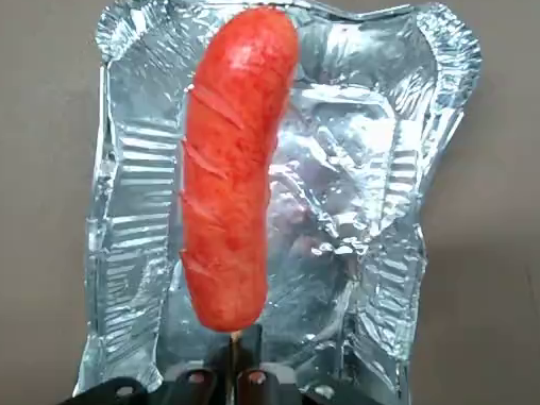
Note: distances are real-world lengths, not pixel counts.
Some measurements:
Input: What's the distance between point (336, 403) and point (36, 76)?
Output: Close to 22.3 cm.
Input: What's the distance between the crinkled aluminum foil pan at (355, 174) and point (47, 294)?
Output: Close to 18.1 cm.
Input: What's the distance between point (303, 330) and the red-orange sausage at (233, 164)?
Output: Close to 11.9 cm.
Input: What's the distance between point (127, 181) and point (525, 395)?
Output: Close to 22.9 cm.
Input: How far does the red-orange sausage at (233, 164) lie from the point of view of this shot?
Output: It's about 10.4 cm away.
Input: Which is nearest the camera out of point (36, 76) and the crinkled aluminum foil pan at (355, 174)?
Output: The nearer one is the crinkled aluminum foil pan at (355, 174).
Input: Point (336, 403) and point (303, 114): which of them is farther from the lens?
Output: Point (303, 114), I'd say.
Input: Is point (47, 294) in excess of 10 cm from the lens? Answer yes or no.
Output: Yes
